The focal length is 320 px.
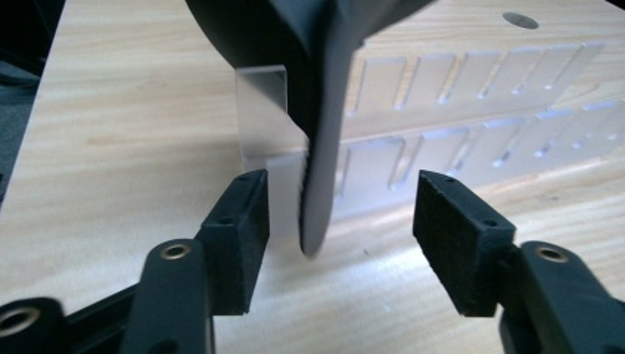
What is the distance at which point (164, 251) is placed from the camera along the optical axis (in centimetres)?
6.8

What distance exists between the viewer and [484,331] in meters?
0.18

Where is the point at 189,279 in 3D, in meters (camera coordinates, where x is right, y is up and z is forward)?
(-0.023, -0.019, 0.060)

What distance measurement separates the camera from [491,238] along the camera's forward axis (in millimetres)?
73

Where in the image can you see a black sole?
(325, 177)

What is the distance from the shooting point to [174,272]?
0.06 m

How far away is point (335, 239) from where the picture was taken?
0.21 meters

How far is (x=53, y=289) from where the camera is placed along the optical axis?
0.507ft

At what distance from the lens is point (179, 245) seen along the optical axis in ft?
0.23

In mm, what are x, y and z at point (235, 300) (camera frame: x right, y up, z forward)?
(-19, -30, 77)

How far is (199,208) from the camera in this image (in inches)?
8.71
